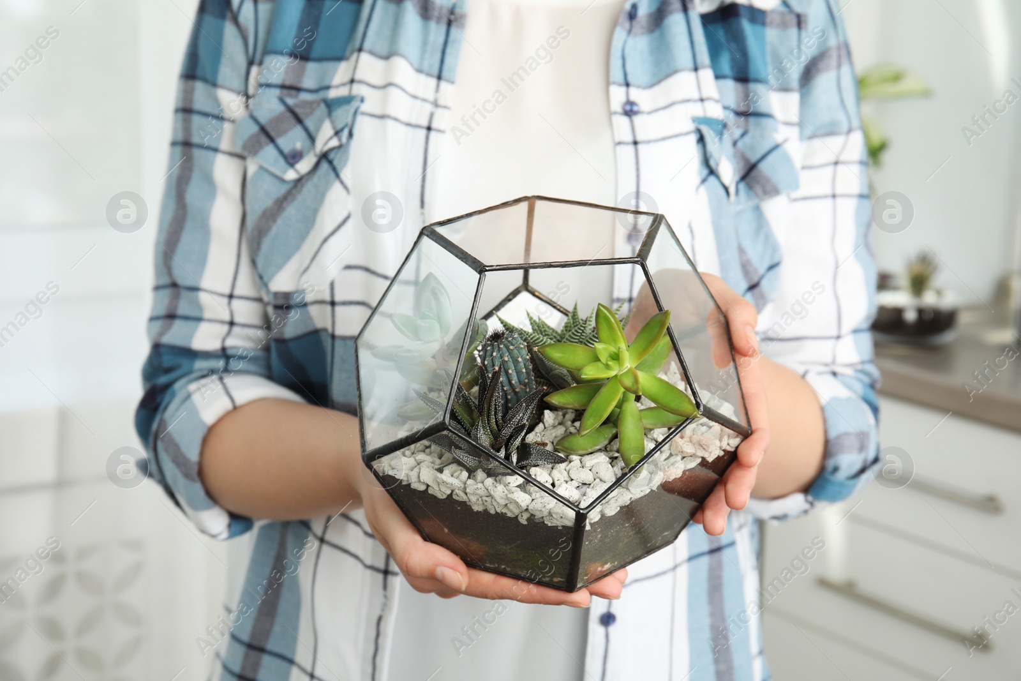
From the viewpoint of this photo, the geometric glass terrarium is 54.2 centimetres away.
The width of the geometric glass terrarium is 20.0 centimetres.
